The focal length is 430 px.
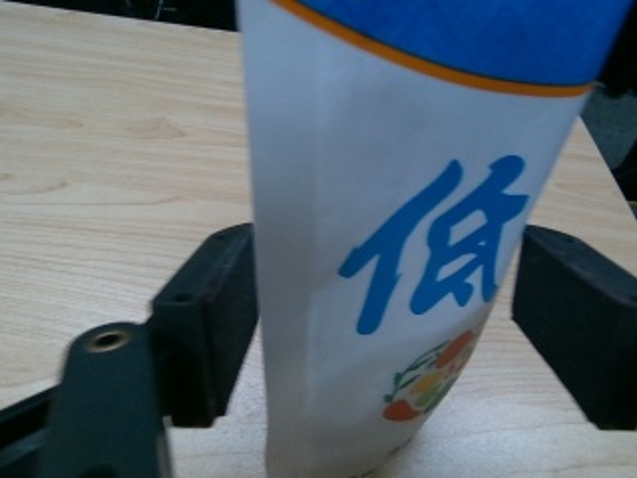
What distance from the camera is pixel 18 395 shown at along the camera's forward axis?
17.1 centimetres

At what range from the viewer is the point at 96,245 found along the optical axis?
0.733 ft

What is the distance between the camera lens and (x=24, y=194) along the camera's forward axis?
24.7cm

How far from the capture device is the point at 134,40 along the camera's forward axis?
386 millimetres

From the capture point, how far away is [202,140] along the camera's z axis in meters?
0.290

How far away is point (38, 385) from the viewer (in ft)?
0.570

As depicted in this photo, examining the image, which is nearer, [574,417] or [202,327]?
[202,327]

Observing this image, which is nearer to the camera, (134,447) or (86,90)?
(134,447)

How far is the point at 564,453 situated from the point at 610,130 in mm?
1790

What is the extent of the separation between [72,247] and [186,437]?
11.6 cm

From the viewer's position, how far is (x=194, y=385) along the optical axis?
0.238 ft

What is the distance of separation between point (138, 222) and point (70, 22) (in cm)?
27.9

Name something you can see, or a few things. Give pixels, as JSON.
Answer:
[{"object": "packet", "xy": [409, 230]}]

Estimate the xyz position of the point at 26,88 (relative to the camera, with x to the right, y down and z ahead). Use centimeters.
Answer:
(-20.7, -10.7, 32.3)

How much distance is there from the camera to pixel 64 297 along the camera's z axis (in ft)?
0.661

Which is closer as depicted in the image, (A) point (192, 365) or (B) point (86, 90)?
(A) point (192, 365)

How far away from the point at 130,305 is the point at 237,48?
271 mm

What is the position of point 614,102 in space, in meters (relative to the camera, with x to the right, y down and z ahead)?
(1.232, -0.569, 1.702)
